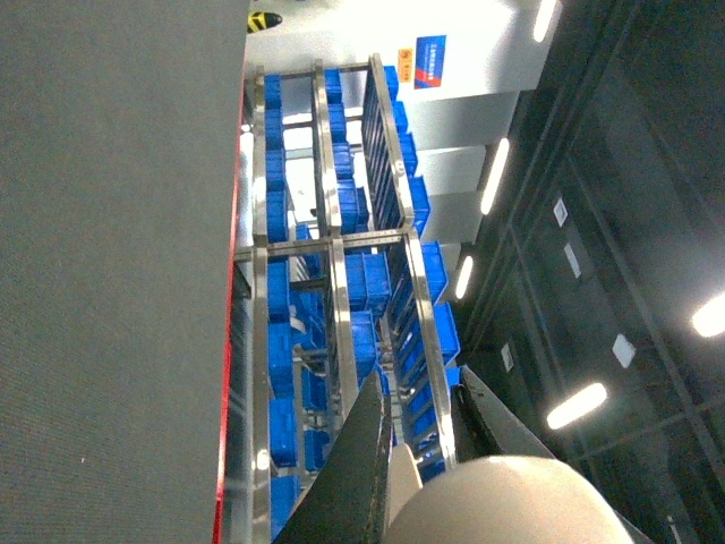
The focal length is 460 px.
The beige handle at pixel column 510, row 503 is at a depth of 6.7 cm.
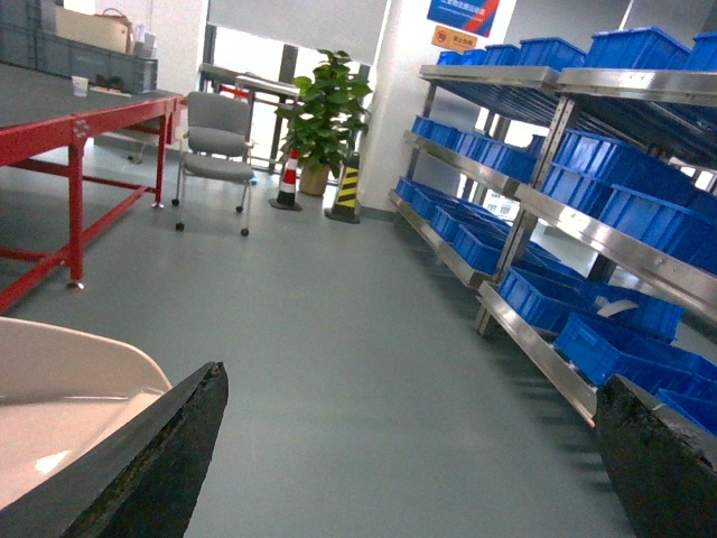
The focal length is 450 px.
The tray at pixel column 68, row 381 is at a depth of 26.2 cm.
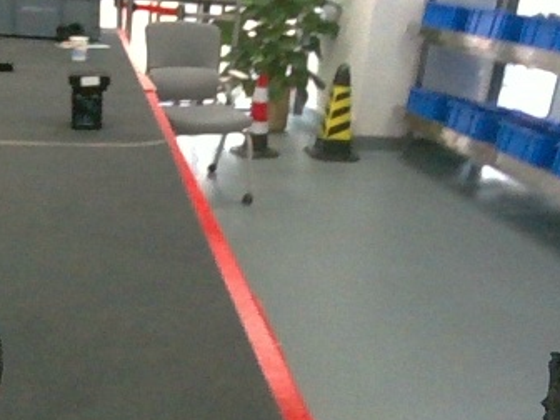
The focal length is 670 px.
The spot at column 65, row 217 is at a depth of 111.2 cm.
